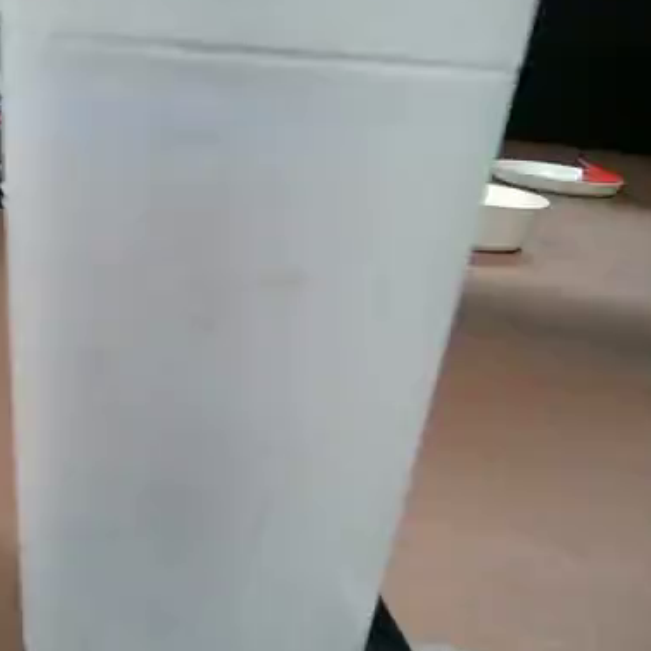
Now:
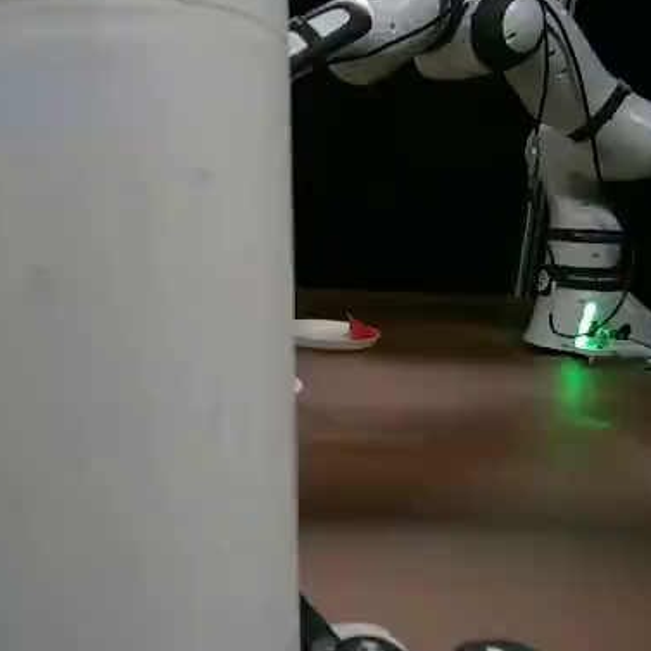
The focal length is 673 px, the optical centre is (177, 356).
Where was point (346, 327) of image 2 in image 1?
[578, 171]
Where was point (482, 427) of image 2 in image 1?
out of view
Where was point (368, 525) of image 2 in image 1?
[639, 346]
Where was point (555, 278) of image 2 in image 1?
out of view
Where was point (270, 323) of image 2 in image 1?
moved
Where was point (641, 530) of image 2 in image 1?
out of view
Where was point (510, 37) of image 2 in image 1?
out of view
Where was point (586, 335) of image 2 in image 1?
out of view
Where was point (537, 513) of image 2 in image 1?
out of view
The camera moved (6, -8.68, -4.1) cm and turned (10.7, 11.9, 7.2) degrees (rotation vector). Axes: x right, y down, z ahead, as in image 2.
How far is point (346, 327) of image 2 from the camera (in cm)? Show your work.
In image 1: (578, 171)
Lens distortion: small
Without the rotation = (578, 171) rotated by (-10.7, -11.9, -7.2) degrees = (382, 277)
Parallax in y = 277 - 327 = -50 px
Pixels from centre = 277 - 356 = -79 px
Depth = (focal length * move down - pixels from centre * move ahead) / parallax = (673 * (-8.68) - (-79) * (-4.1)) / (-50) = (-5841.64 - 323.9) / (-50) = -6165.54 / (-50) = 123.3 cm
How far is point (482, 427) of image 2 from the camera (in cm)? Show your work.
In image 1: out of view, so can't triangulate
Depth by eye ≈ 76.2 cm
